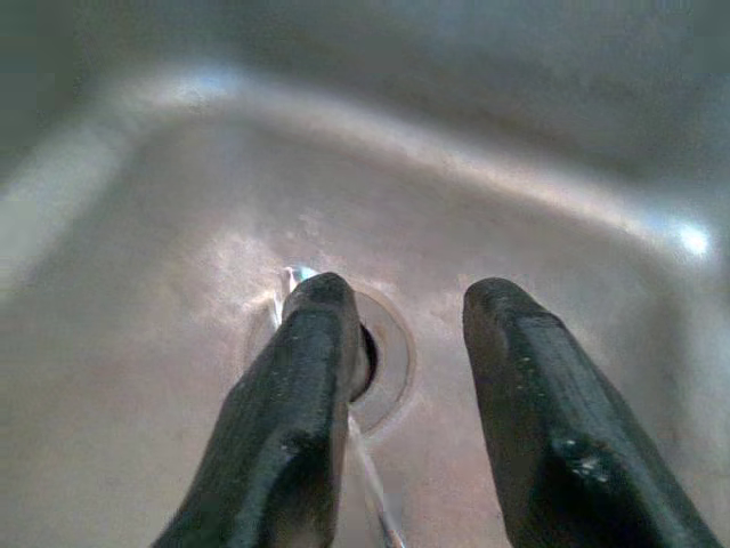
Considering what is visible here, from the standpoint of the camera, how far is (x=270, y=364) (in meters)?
0.06

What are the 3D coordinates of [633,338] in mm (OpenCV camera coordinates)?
(143, 38, 238)

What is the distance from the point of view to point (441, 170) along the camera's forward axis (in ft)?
0.88

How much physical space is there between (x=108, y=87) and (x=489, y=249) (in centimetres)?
23.6

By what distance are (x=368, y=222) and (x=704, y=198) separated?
170mm

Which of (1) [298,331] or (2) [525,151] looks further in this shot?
(2) [525,151]

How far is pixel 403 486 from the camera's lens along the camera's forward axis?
20.7 cm

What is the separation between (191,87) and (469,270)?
7.73 inches

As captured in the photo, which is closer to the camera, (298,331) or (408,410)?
(298,331)

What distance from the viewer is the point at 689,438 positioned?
0.684 ft

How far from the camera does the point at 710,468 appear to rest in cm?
19.9

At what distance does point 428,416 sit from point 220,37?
23.6cm

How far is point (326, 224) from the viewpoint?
0.26 meters

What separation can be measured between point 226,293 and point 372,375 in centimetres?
8.7

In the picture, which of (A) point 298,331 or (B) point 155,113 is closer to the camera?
(A) point 298,331

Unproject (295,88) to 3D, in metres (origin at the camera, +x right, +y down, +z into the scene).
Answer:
(-0.040, -0.106, 0.271)

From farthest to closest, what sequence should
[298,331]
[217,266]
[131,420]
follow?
[217,266] → [131,420] → [298,331]

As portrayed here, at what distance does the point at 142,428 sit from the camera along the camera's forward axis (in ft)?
0.68

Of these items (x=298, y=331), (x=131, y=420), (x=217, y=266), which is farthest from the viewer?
(x=217, y=266)

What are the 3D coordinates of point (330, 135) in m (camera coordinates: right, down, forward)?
(-0.020, -0.078, 0.272)

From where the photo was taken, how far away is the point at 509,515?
69 millimetres

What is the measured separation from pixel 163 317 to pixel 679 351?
0.859ft

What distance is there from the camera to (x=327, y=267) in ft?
0.82
